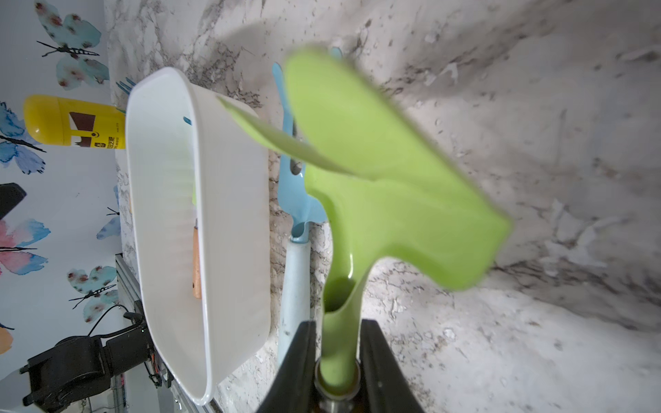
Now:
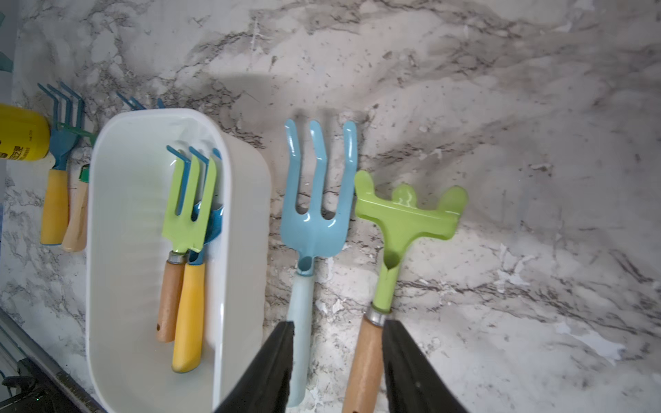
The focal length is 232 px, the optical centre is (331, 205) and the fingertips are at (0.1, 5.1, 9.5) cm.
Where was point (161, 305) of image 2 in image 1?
[193, 266]
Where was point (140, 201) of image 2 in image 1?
[171, 172]
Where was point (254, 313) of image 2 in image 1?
[257, 282]
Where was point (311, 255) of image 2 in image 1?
[304, 221]
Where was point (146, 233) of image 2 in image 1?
[179, 201]
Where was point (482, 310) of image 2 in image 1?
[518, 300]
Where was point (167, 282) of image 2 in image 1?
[192, 246]
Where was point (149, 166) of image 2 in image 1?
[176, 139]
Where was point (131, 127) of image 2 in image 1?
[145, 101]
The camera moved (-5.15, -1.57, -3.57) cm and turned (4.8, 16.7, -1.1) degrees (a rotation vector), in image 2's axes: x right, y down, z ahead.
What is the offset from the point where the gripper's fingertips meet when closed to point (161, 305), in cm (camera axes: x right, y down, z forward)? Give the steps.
Same point in image 1: (193, 266)
Lens distortion: small
Corrected for the turn = (193, 266) rotated by (-4.8, -16.7, 1.1) degrees = (69, 303)
Parallax in x = 69 − 161 = -92 px
Pixels from centre = 69 − 331 = -262 px
Depth = (focal length × move right − pixels from centre × move ahead) ÷ parallax = (232 × (-5.15) − (-262) × (-3.57)) ÷ (-92) = (-1194.8 − 935.34) ÷ (-92) = -2130.14 ÷ (-92) = 23.2 cm
Right of the camera ≈ -17.0 cm
Down from the camera ≈ 9.4 cm
From the fingertips = (right, down, depth) − fingertips = (-17.0, 9.4, 23.2) − (0.1, 5.1, 9.5) = (-17.1, 4.3, 13.7) cm
Between the fingers? no
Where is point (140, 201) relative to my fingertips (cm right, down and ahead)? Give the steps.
Same point in image 1: (171, 172)
Lens distortion: small
Corrected for the turn = (171, 172) rotated by (-4.8, -16.7, 1.1) degrees = (45, 180)
Parallax in x = 45 − 140 = -95 px
Pixels from centre = 45 − 331 = -286 px
Depth = (focal length × move right − pixels from centre × move ahead) ÷ parallax = (232 × (-5.15) − (-286) × (-3.57)) ÷ (-95) = (-1194.8 − 1021.02) ÷ (-95) = -2215.82 ÷ (-95) = 23.3 cm
Right of the camera ≈ -19.3 cm
Down from the camera ≈ -0.3 cm
From the fingertips = (right, down, depth) − fingertips = (-19.3, -0.3, 23.3) − (0.1, 5.1, 9.5) = (-19.4, -5.4, 13.8) cm
Between the fingers? no
